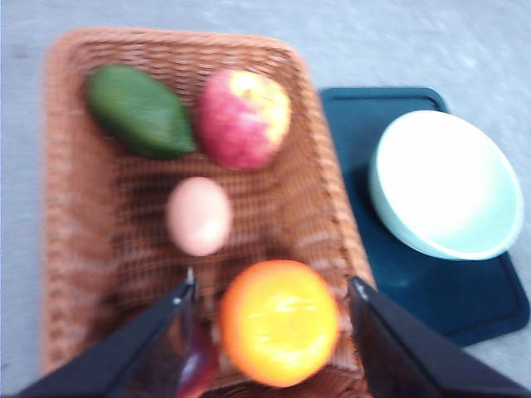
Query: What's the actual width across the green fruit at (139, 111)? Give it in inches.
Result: 2.0 in
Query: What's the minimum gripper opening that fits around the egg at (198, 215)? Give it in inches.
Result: 1.8 in
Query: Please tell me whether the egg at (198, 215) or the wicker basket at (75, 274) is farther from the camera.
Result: the egg
